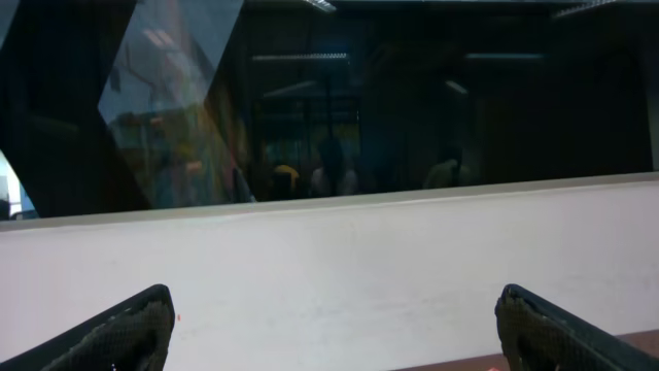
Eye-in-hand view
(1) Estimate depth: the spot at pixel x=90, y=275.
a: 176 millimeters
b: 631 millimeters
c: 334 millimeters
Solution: b
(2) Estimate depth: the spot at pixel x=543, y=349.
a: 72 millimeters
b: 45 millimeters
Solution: a
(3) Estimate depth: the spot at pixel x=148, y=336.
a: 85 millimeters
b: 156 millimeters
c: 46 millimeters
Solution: a
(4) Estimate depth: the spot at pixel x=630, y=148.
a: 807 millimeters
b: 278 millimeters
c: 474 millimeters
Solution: a
